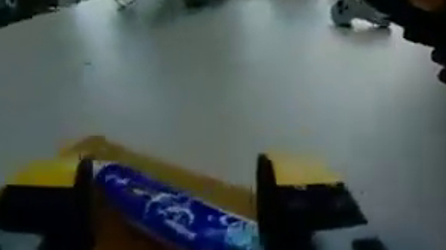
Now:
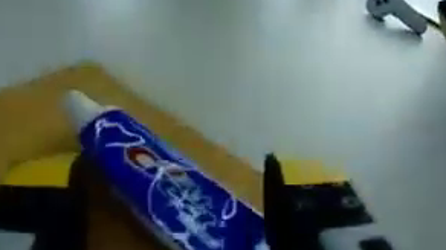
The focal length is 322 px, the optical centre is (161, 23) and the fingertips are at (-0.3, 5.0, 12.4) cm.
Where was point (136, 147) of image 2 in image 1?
[148, 193]
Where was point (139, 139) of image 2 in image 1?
[150, 188]
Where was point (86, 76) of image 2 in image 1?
[94, 148]
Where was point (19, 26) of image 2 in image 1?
[30, 118]
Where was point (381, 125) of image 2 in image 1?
[360, 128]
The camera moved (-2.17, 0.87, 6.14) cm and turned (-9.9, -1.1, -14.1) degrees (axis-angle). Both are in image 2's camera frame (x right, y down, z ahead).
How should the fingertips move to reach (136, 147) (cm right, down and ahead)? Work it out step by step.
Same point in image 1: (148, 193)
Lens distortion: too large to triangulate
Depth by eye ≈ 13.1 cm
Right of the camera ≈ -1.1 cm
Down from the camera ≈ 5.3 cm
Offset = (right, down, depth) − fingertips = (-1.1, 5.3, 13.1) − (-0.3, 5.0, 12.4) = (-0.8, 0.3, 0.7) cm
Between the fingers? maybe
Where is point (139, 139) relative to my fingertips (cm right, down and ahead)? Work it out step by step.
Same point in image 1: (150, 188)
Lens distortion: too large to triangulate
Depth by eye ≈ 13.5 cm
Right of the camera ≈ -1.0 cm
Down from the camera ≈ 5.1 cm
Offset = (right, down, depth) − fingertips = (-1.0, 5.1, 13.5) − (-0.3, 5.0, 12.4) = (-0.7, 0.1, 1.1) cm
Between the fingers? maybe
